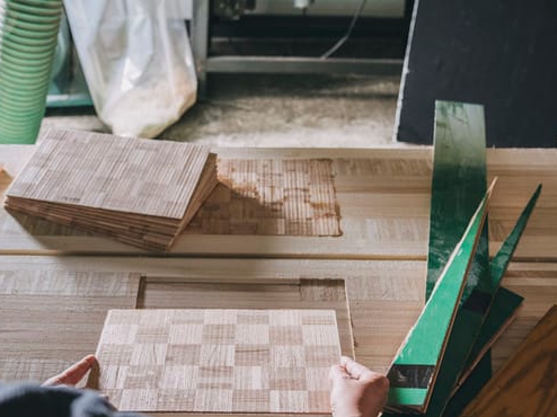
How much length does the wooden board at (218,361) have? Write numbers in words.

thirty-five centimetres

I want to know how far the wooden board at (218,361) is from the camera. Write numbers in words.

one hundred sixty-four centimetres

